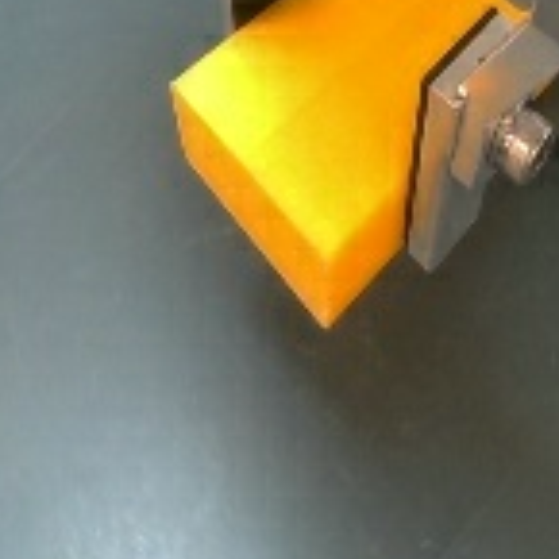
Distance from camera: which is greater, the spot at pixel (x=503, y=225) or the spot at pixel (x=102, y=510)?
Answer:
spot at pixel (x=503, y=225)
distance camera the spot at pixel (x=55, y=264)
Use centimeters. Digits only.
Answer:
19.7
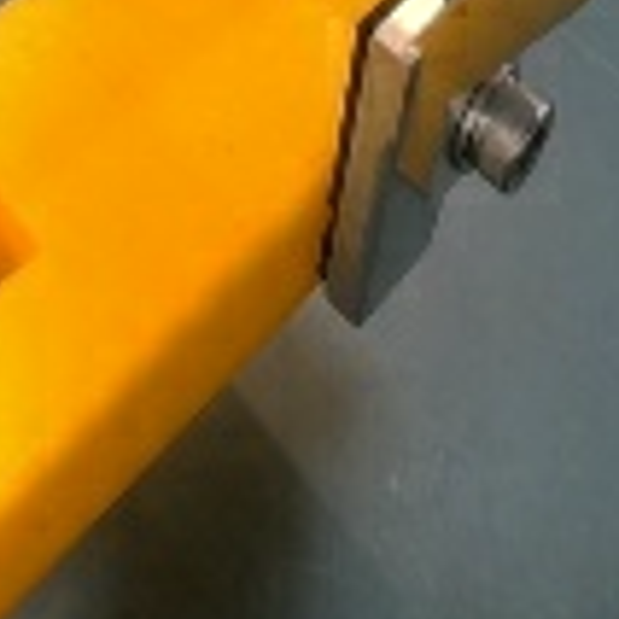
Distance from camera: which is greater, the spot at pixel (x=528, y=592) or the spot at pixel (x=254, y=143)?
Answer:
spot at pixel (x=528, y=592)
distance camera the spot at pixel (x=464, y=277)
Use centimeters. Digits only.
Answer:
20.9
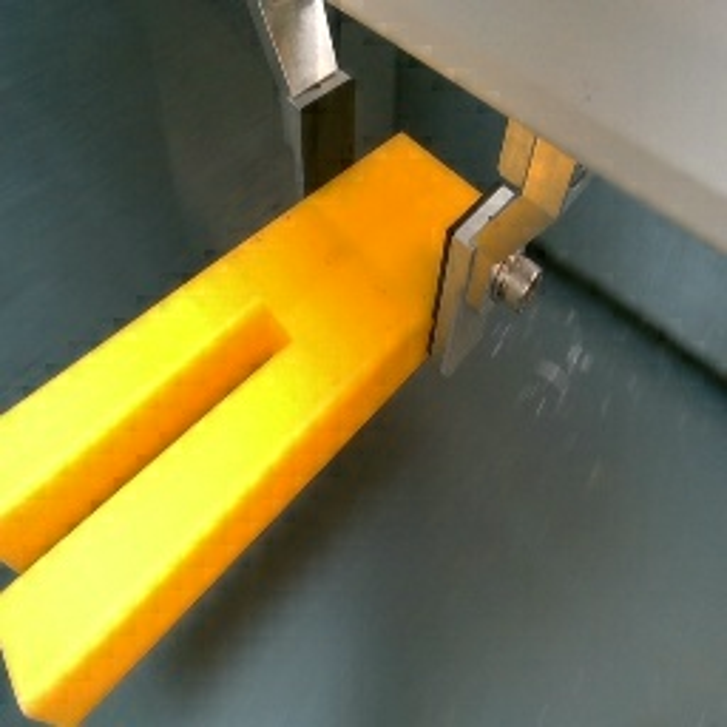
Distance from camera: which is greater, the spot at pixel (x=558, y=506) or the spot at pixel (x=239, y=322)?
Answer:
spot at pixel (x=558, y=506)
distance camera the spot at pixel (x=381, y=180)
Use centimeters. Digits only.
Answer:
14.3
